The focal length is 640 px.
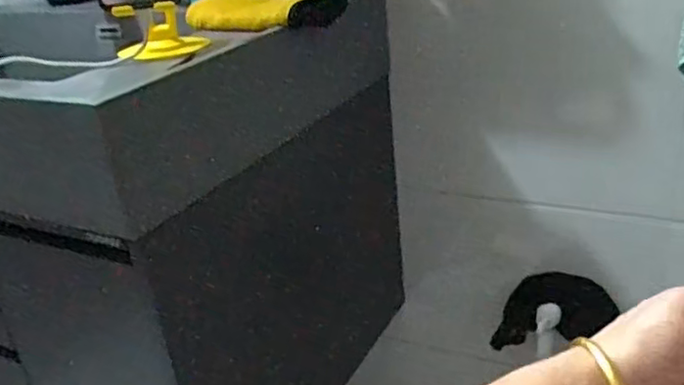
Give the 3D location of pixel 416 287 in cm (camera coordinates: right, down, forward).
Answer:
(12.1, 15.4, 103.9)

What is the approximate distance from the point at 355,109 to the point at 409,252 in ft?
0.898

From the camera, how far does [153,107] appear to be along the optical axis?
0.568m

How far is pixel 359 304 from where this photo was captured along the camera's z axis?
0.960 metres

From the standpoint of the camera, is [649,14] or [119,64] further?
[649,14]

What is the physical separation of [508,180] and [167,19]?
0.510 meters

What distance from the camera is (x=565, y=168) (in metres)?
0.854

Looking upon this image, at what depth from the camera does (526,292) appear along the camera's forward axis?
2.963 ft

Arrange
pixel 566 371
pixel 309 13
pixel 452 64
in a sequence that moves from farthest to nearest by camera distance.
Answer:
pixel 452 64 → pixel 309 13 → pixel 566 371

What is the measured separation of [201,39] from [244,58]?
0.059m

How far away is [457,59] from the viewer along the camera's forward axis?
87.7 centimetres

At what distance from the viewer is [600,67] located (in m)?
0.787

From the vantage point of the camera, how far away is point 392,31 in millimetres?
896

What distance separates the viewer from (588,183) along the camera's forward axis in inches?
33.20

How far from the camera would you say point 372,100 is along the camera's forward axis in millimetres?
904

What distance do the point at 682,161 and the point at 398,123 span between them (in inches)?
15.07

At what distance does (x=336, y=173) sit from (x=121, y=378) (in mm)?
788

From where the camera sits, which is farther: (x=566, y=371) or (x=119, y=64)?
(x=119, y=64)

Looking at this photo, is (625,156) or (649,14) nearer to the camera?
(649,14)

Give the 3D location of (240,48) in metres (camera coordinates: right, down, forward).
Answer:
(-0.103, -0.146, 0.651)

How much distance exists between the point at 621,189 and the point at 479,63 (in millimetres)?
250

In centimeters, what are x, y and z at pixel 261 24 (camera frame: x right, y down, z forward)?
(-8.8, -18.3, 70.2)

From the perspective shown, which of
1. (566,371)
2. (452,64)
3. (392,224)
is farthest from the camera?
(392,224)
